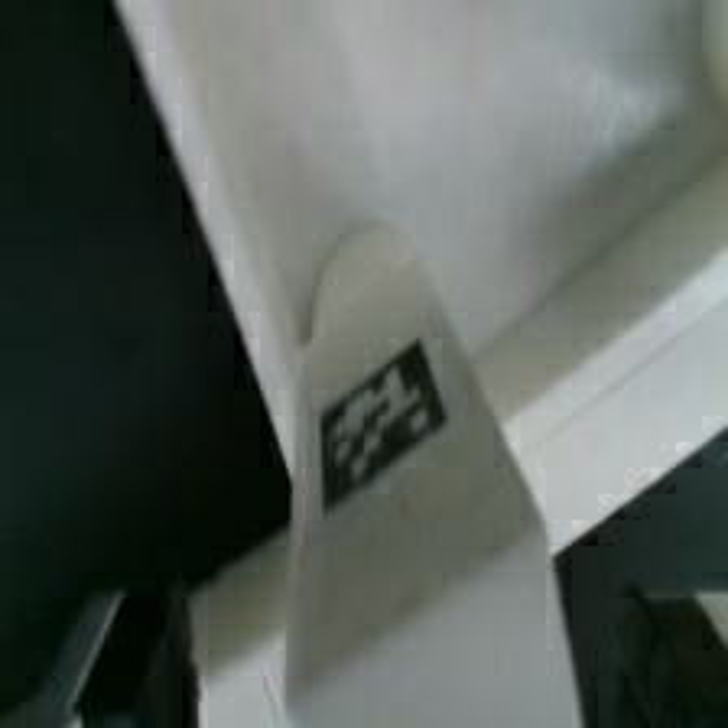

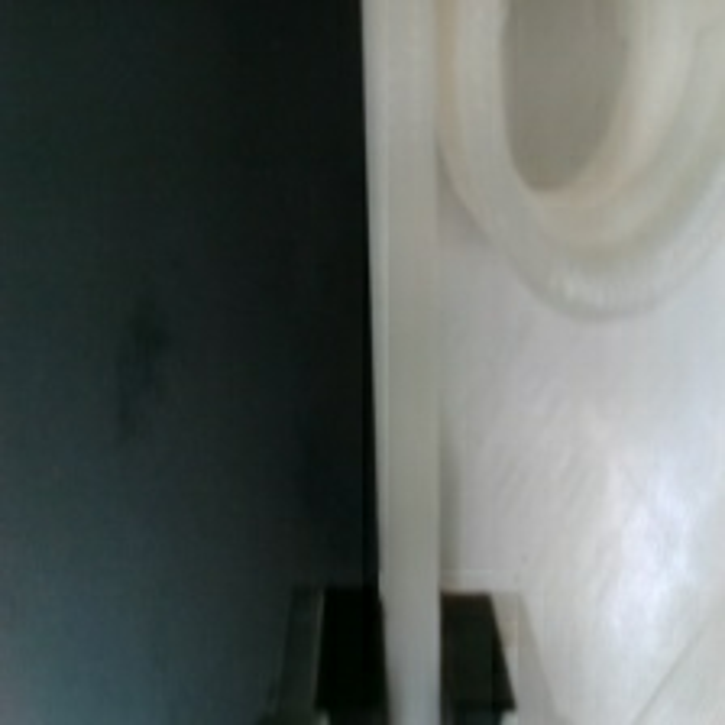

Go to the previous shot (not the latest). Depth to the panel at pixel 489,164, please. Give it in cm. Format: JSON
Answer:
{"value_cm": 14.2}
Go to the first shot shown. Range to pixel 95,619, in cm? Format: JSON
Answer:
{"value_cm": 7.7}
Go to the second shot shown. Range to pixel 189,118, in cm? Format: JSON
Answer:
{"value_cm": 8.1}
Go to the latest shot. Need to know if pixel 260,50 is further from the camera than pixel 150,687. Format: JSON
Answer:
{"value": false}
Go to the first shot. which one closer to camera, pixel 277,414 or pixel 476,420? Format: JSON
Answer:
{"value": "pixel 476,420"}
